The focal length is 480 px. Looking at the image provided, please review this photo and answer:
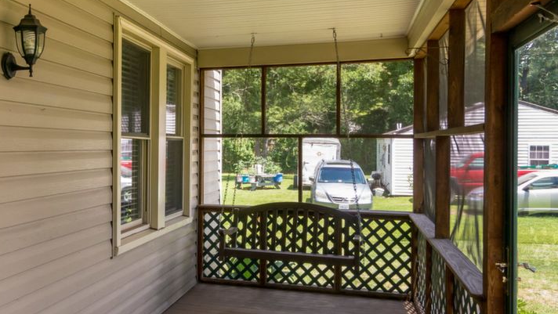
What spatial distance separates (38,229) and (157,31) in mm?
2271

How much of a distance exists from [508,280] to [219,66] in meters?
3.71

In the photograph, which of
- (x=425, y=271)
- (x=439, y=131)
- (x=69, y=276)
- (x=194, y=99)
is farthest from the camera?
(x=194, y=99)

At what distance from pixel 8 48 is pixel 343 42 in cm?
352

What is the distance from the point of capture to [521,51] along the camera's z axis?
2.18 metres

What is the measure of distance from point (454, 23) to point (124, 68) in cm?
238

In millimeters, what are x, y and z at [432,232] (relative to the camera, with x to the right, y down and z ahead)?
(1152, 582, 3934)

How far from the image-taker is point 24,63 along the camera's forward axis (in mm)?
2356

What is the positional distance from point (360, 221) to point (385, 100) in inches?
53.9

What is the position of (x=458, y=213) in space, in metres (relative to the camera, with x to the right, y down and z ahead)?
(1.11, 0.35, 3.26)

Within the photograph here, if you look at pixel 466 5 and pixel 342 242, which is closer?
pixel 466 5

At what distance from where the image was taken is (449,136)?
3.51 meters

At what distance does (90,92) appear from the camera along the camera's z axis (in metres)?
2.98

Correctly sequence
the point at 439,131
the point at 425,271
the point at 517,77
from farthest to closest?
the point at 425,271
the point at 439,131
the point at 517,77

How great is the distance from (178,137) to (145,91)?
34.9 inches

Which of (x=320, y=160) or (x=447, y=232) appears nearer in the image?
(x=447, y=232)

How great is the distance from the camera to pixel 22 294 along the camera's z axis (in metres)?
2.35

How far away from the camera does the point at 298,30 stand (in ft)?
14.9

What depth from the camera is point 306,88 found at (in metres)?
5.25

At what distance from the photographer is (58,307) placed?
8.76 feet

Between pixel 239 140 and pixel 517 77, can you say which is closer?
pixel 517 77

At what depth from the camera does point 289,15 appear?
13.1ft

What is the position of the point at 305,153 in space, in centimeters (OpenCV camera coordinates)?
(26, -4, 528)
